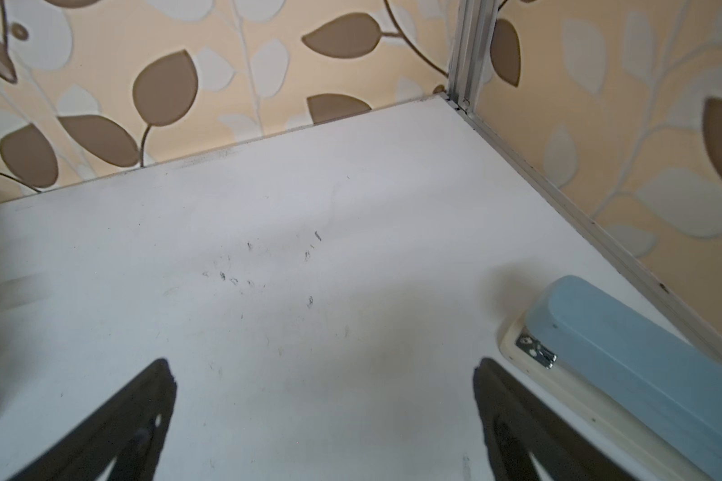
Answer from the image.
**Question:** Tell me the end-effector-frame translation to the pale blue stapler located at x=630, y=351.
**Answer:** right: 15.4 centimetres / down: 4.1 centimetres / forward: 4.4 centimetres

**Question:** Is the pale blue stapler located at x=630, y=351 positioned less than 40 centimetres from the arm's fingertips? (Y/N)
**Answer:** Y

